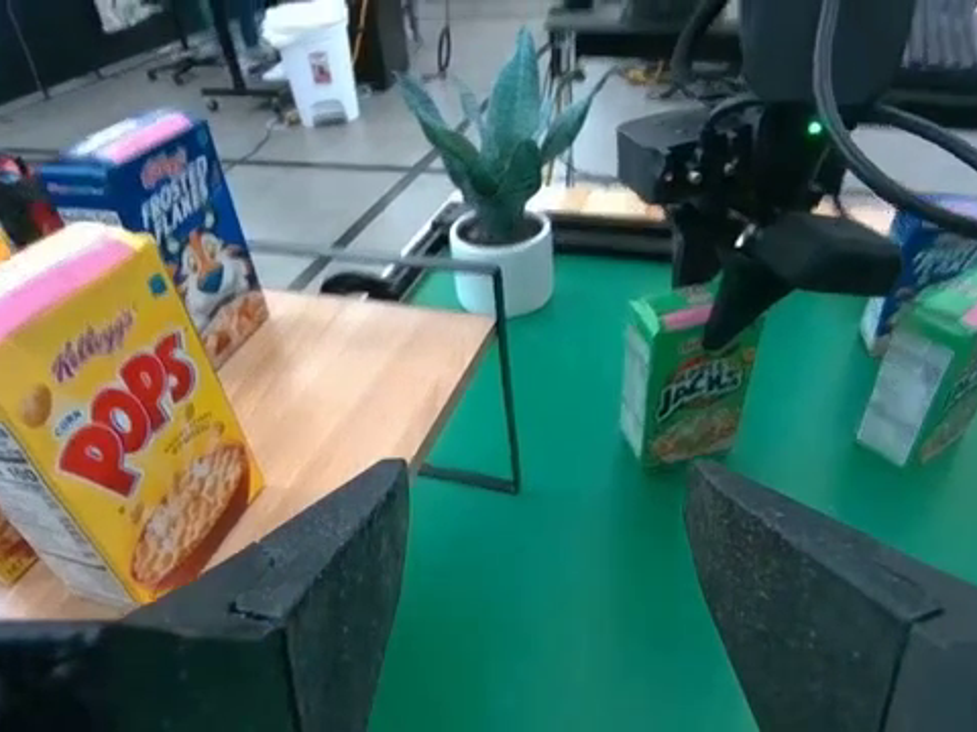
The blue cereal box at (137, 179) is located 275 mm from the end effector's fingertips.
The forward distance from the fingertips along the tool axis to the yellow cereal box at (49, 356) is 86 mm.
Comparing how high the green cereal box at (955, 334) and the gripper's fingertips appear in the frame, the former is higher.
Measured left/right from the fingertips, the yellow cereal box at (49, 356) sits 140 mm to the left.
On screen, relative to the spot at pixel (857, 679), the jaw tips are higher.
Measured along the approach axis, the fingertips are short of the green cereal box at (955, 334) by 271 mm.
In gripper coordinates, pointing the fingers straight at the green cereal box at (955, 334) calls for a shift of 261 mm to the right and 54 mm down.
